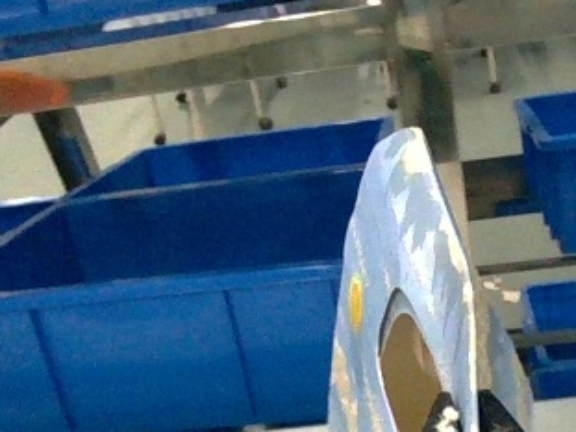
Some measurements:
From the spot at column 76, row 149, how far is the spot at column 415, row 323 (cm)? 132.5 centimetres
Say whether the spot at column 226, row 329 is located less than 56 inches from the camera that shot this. Yes
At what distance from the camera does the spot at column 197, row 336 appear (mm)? 711 millimetres
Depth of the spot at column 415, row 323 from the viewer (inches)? 5.3 inches
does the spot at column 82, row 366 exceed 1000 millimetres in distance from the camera No
